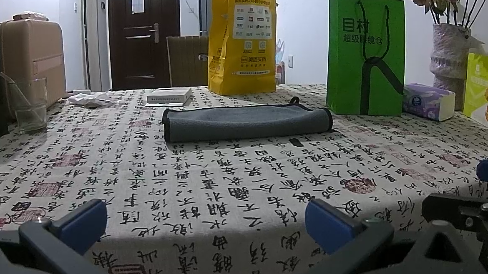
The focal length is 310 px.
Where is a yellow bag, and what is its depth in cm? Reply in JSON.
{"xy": [244, 41], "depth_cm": 82.5}
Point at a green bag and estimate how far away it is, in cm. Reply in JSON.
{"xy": [365, 56], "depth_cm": 61.5}
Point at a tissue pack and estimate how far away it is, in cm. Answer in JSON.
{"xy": [428, 100], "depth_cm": 59.5}
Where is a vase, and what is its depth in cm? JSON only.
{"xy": [449, 60], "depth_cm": 65.5}
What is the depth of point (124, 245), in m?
0.26
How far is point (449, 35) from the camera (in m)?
0.64
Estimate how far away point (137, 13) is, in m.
4.85
